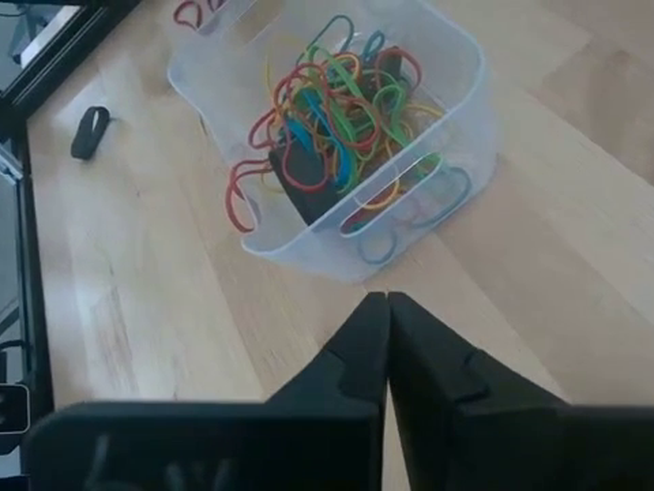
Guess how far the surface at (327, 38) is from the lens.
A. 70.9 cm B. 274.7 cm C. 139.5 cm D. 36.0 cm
D
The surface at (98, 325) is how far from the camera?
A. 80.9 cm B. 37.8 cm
B
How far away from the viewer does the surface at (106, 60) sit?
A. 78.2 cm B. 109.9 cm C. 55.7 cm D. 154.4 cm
C
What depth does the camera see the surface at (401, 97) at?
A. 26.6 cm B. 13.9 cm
A
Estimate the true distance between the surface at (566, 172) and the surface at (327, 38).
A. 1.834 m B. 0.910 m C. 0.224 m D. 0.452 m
C
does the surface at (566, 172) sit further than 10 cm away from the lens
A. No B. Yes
B
